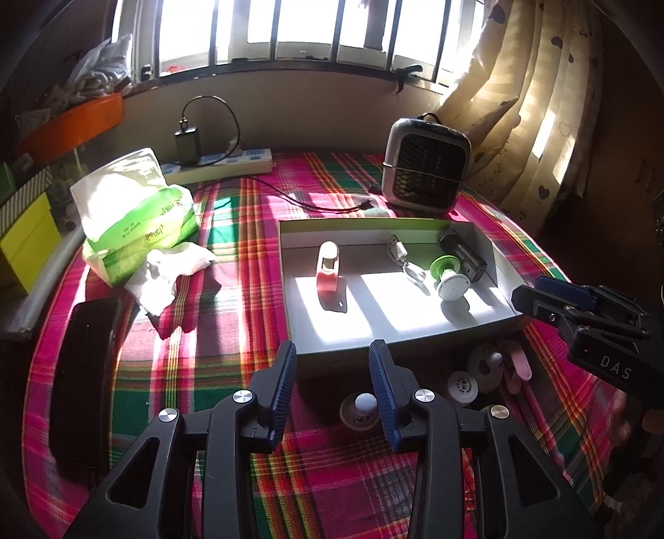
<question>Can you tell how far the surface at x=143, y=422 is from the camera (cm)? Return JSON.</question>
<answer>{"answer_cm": 12}</answer>
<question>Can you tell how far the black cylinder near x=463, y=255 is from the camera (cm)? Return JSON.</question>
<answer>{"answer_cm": 26}</answer>
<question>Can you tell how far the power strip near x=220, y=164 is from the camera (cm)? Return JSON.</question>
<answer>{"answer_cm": 38}</answer>
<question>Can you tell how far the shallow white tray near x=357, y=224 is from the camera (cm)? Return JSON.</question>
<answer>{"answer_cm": 26}</answer>
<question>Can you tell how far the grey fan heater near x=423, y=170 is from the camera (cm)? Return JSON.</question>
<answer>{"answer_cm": 31}</answer>
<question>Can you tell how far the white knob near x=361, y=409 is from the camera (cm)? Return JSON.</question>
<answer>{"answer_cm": 13}</answer>
